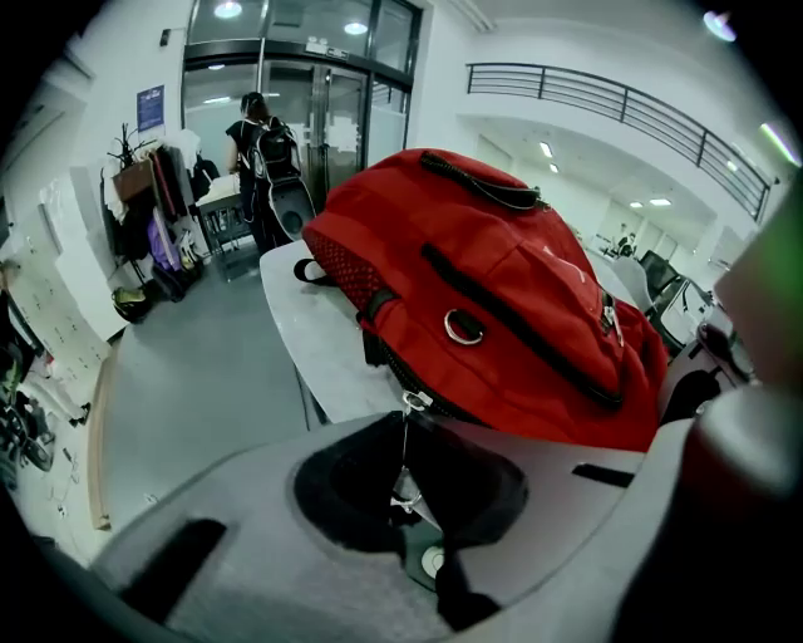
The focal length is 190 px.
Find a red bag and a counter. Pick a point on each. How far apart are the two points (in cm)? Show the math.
Red bag: at (527, 290), depth ≈ 11.8 cm
Counter: at (320, 358), depth ≈ 14.1 cm
Gap across the image ≈ 16.0 cm
Depth gap = 14.1 - 11.8 = 2.3 cm
Distance = sqrt(gap across the image^2 + depth gap^2) = sqrt(16.0^2 + 2.3^2) = 16.2 cm
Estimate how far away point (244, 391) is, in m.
0.82
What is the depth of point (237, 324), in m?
1.11
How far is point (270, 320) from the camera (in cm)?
117.8
